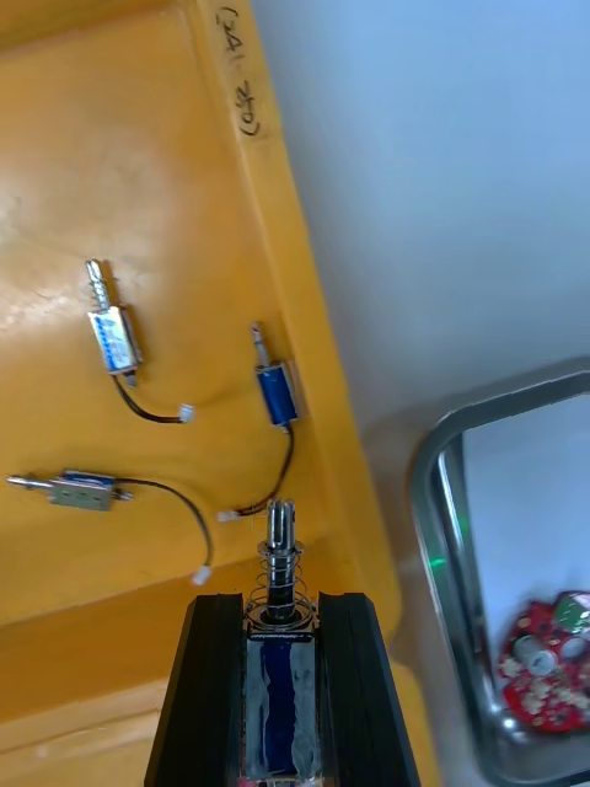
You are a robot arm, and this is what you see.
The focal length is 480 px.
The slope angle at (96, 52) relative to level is 1°.
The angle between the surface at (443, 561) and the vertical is 36°.
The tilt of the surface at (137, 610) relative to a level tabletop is 84°.
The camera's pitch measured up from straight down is 16°.
